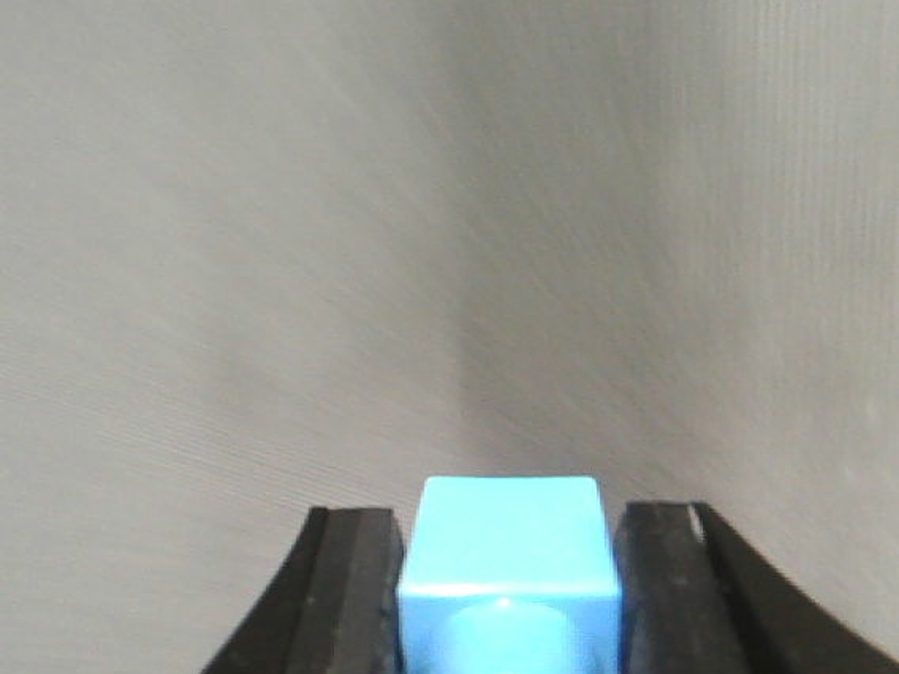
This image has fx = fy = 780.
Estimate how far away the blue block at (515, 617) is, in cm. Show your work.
Actual span: about 2.6 cm
Edges: (399, 617), (619, 617)
Span in the image = 619 - 399 = 220 px
Distance from the camera = focal length * actual span / span in the image = 780 * 2.6 / 220 = 9.2 cm
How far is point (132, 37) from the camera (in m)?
0.212
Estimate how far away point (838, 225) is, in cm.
18.2
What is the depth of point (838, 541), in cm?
19.0
